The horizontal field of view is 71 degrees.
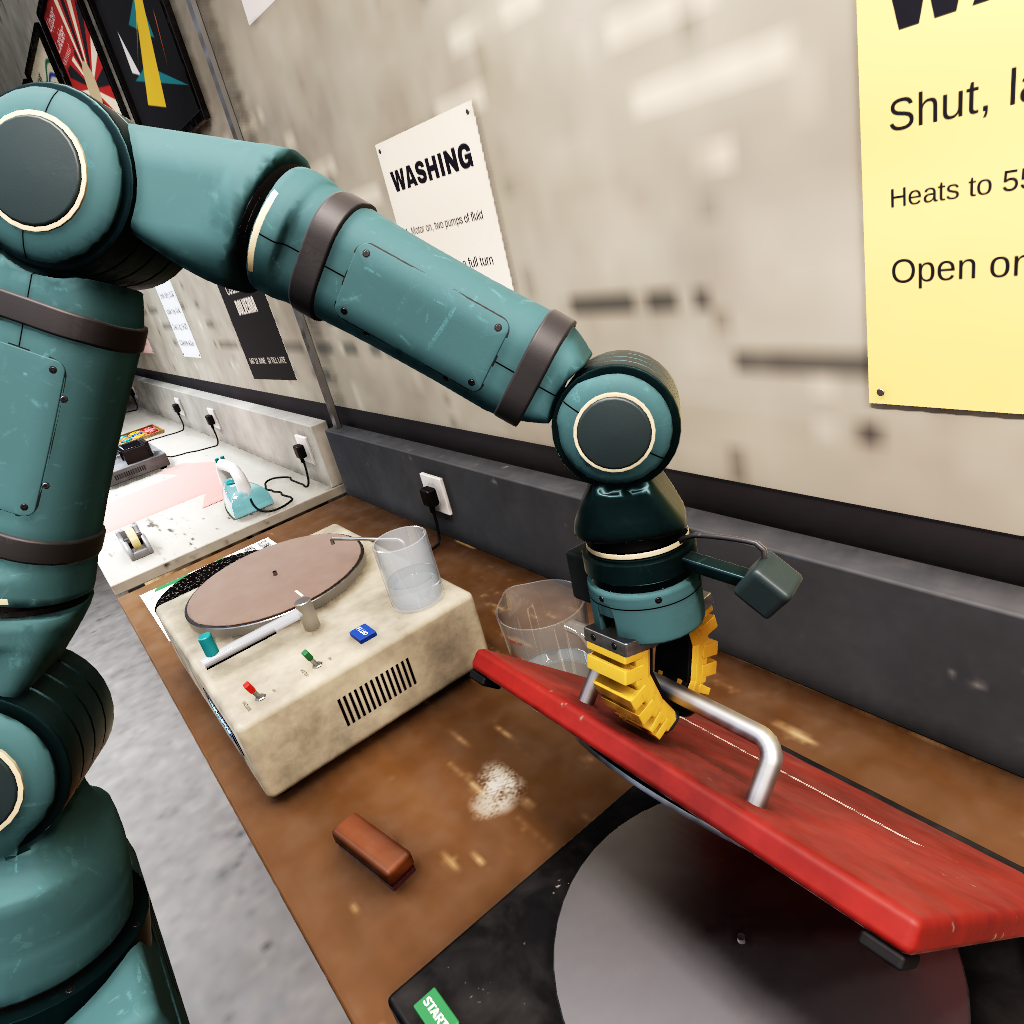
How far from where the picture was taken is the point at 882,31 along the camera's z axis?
22.66 inches

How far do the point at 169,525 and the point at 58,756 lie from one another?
1782mm

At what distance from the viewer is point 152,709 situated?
2830mm

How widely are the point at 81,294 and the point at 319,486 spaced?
1718 millimetres

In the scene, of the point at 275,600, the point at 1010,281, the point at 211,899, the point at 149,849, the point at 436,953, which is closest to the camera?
the point at 1010,281

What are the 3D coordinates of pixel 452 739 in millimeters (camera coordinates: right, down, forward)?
(-79, 303, 949)

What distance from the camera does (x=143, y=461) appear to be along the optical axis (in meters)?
2.693

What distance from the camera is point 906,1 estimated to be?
1.820 ft

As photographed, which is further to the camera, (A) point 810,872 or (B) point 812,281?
(B) point 812,281

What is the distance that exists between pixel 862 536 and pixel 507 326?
0.582 metres

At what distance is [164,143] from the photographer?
0.386 m

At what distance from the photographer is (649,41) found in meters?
0.744

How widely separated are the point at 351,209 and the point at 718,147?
19.87 inches

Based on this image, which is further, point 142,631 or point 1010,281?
point 142,631

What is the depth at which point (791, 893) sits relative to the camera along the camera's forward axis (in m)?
0.590

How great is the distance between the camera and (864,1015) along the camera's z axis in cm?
49.8

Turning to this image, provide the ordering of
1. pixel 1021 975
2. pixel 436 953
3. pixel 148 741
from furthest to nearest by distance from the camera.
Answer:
pixel 148 741
pixel 436 953
pixel 1021 975

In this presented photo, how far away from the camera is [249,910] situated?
6.034 ft

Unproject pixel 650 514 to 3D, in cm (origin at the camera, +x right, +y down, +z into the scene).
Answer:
(7.7, 0.1, 39.8)

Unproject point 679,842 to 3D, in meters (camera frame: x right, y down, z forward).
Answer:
(0.155, 0.305, 0.658)

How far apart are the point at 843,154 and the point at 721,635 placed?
58.9cm

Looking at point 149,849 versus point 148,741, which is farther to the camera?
point 148,741

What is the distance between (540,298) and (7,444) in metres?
0.773
